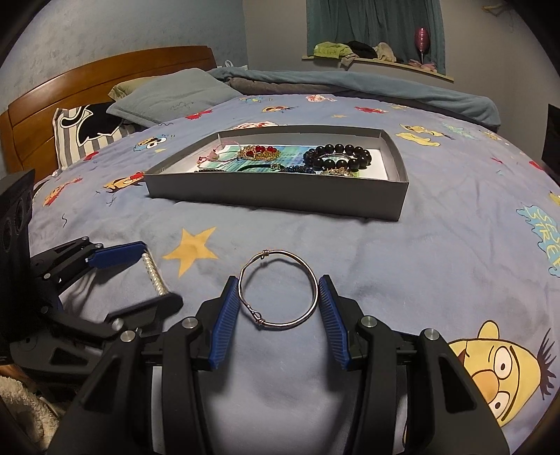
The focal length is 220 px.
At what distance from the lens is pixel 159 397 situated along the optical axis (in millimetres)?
77

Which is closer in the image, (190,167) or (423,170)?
(423,170)

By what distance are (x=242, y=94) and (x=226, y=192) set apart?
1243 millimetres

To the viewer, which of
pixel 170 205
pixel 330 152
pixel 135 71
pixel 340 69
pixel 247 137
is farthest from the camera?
pixel 340 69

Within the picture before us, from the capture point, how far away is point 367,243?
0.14 meters

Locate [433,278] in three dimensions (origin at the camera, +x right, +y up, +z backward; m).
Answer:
(0.097, -0.031, -0.106)

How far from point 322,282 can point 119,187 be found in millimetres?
349

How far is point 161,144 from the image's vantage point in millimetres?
468

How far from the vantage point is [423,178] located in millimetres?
217

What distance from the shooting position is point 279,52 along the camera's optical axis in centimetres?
177.2

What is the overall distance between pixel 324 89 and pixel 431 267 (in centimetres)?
117.5

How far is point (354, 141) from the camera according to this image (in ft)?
0.98

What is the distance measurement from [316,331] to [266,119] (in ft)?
1.86

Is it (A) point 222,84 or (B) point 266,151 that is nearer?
(B) point 266,151

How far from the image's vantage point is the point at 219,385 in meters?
0.09

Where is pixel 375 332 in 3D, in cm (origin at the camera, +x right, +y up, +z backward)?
(3.7, -3.9, -6.9)

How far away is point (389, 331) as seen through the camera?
0.07m
